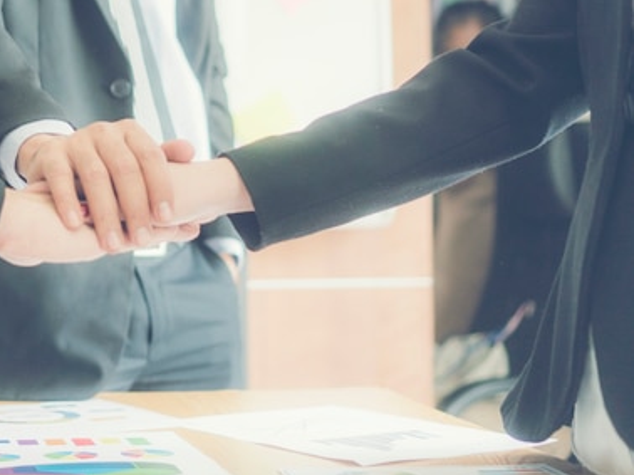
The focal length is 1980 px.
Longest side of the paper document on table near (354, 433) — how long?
1.0 ft, roughly.
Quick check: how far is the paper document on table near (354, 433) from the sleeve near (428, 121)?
Close to 0.9 ft.
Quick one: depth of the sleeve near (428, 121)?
The camera is 5.5 ft from the sleeve near (428, 121).
